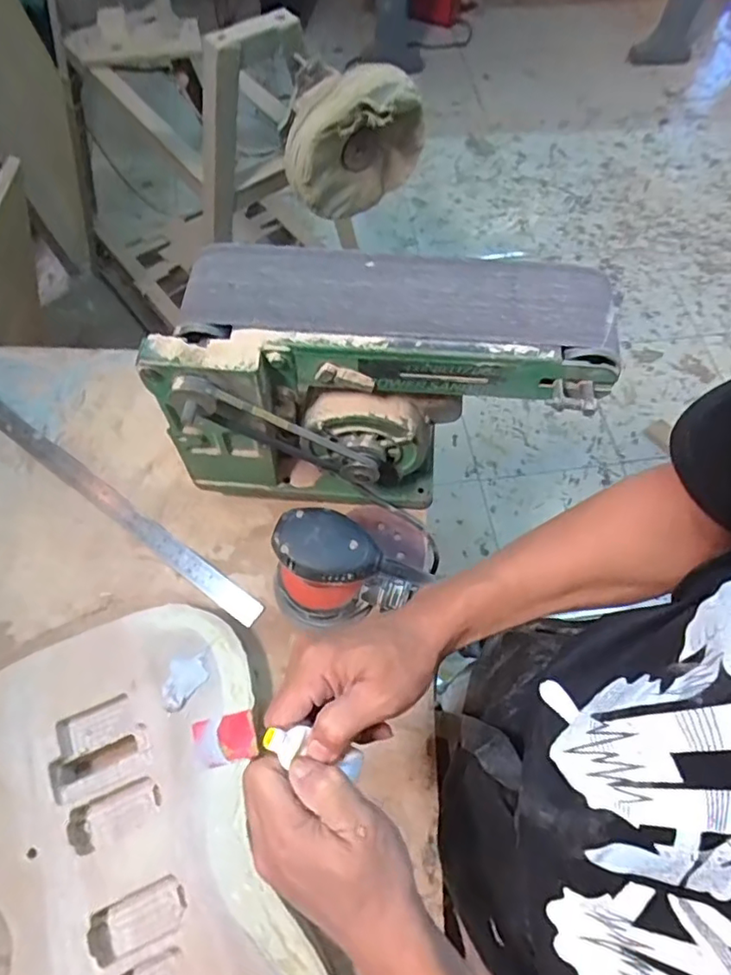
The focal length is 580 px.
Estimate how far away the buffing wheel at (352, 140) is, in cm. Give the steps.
Edge pixels: (352, 66), (352, 216)
True size ≈ 26.8 cm
Size in pixels = 216 − 66 = 150 px
Distance from the camera = focal length × true size ÷ size in pixels = 580 × 26.8 ÷ 150 = 103.6 cm
